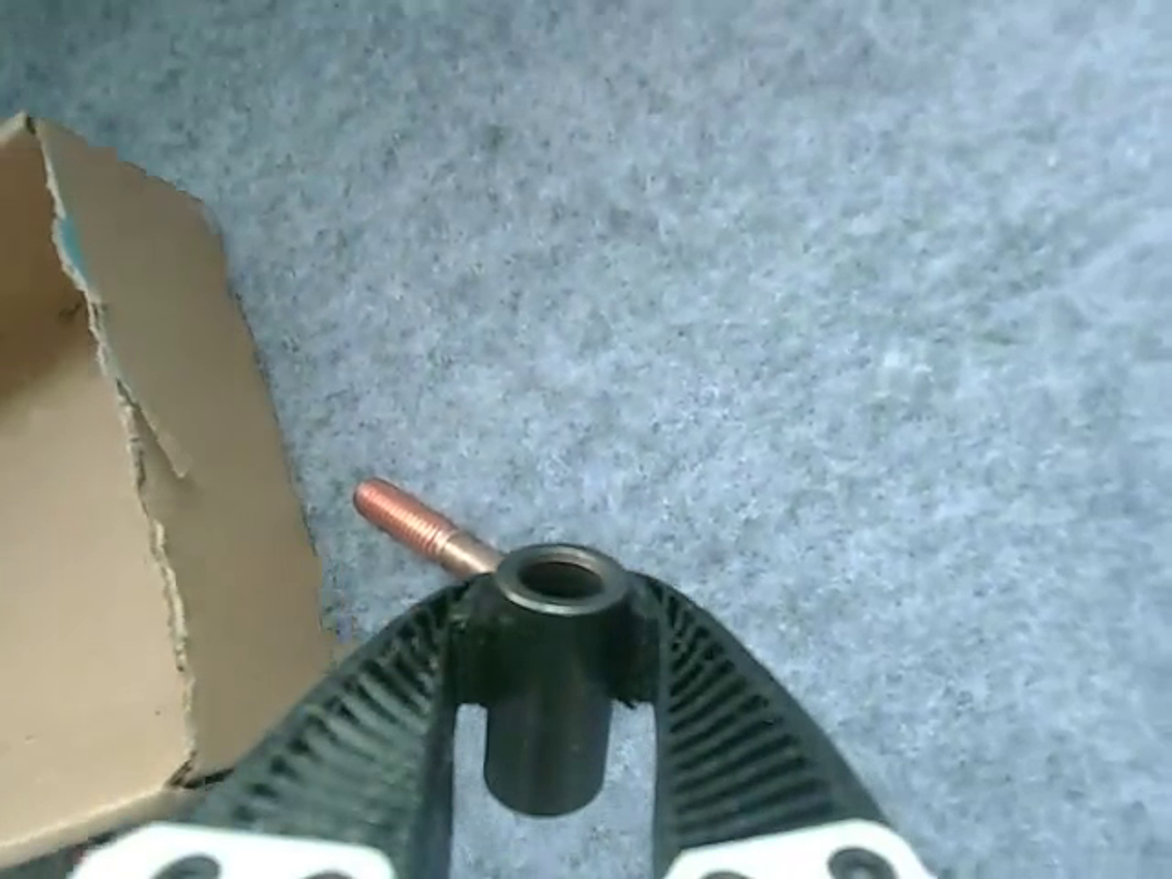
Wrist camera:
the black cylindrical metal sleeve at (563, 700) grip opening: 1.6 centimetres.
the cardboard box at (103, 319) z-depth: 16.9 centimetres.
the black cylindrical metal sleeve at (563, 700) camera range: 11.1 centimetres.
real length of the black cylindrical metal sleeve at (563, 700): 4.0 centimetres.
